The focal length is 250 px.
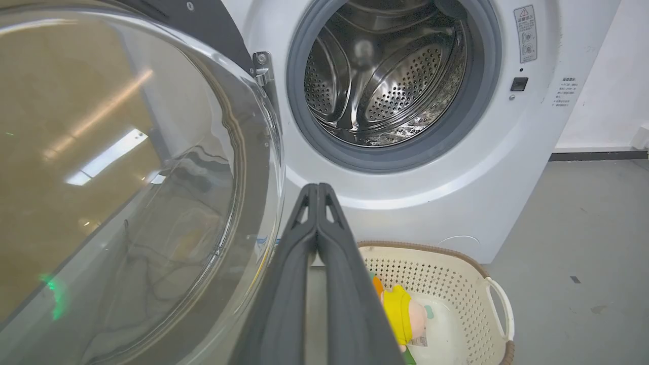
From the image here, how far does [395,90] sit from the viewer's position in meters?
0.756

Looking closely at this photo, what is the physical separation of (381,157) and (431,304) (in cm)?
38.3

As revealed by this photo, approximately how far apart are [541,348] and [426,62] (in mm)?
739

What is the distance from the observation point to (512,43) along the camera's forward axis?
361 mm

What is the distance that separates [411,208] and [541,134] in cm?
26.4

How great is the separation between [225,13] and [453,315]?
0.701 m

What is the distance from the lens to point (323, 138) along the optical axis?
0.467 metres

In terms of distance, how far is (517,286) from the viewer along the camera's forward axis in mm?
614

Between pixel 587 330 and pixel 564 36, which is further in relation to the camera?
pixel 587 330

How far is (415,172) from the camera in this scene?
0.500m

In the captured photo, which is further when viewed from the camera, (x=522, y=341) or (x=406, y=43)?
(x=406, y=43)

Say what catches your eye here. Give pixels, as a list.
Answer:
- door (127, 167)

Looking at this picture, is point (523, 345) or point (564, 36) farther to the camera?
point (523, 345)

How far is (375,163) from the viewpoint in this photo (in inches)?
19.51

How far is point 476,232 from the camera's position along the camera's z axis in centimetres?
56.6

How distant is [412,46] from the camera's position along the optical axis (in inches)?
27.07

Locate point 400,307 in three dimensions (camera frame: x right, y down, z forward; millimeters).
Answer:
(159, 271, 504)

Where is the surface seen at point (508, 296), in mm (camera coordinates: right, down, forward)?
(456, 299, 594)
